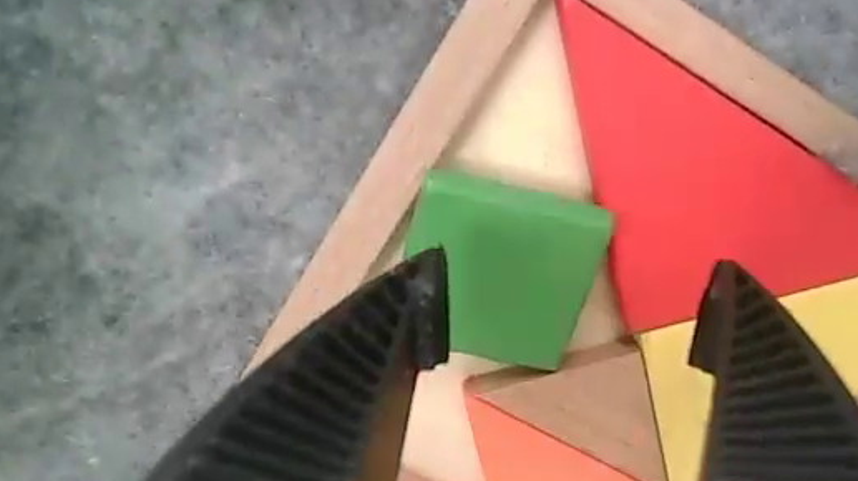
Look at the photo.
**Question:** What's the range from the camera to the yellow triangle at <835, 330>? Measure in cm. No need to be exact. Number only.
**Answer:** 15

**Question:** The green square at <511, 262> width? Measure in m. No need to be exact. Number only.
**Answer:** 0.04

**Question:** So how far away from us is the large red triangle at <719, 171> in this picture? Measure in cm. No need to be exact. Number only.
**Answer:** 14

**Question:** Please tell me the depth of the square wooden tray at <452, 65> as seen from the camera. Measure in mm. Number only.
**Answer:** 138

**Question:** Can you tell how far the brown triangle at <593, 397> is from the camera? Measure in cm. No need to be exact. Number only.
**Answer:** 15

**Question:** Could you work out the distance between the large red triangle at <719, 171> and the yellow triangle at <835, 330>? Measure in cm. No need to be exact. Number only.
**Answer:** 4

